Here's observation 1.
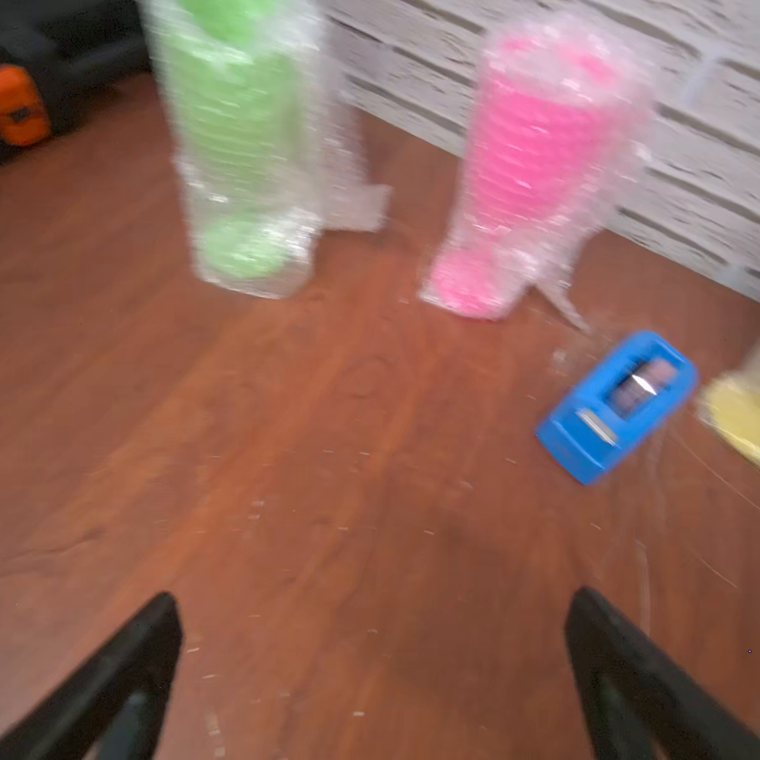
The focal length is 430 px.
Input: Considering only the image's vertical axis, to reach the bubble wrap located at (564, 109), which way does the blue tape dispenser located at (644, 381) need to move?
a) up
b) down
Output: a
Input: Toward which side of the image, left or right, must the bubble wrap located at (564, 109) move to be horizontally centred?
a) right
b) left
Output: b
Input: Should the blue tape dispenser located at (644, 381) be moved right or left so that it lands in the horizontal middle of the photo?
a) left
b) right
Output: a
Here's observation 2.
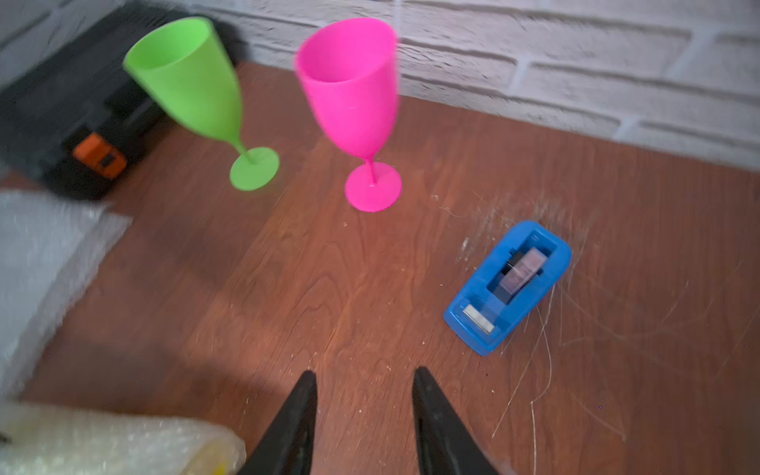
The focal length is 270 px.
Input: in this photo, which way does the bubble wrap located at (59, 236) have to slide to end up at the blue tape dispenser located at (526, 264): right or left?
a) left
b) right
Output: b
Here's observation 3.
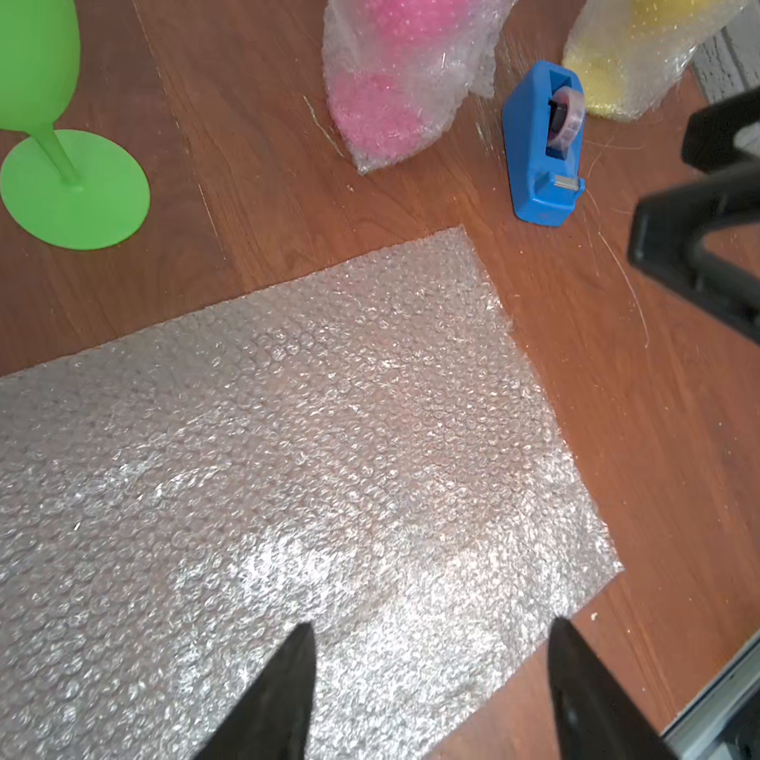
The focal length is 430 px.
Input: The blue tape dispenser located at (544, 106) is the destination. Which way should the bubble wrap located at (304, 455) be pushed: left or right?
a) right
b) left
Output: a
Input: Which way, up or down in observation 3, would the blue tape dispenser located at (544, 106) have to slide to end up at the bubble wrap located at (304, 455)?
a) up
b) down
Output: b
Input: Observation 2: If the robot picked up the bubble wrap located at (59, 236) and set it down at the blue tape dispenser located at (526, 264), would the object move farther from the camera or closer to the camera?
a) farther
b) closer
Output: b
